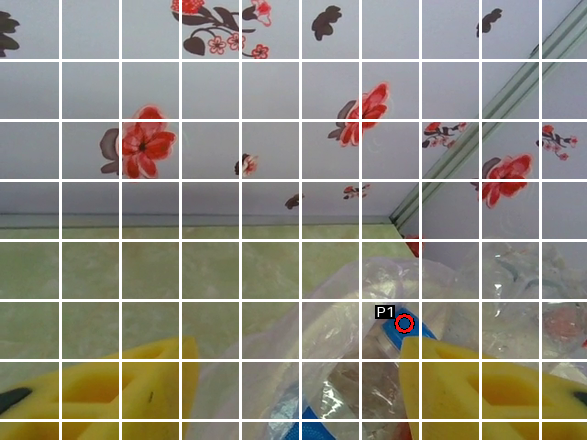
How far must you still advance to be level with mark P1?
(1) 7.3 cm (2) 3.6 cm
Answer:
1
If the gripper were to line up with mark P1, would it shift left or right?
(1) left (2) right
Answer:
2
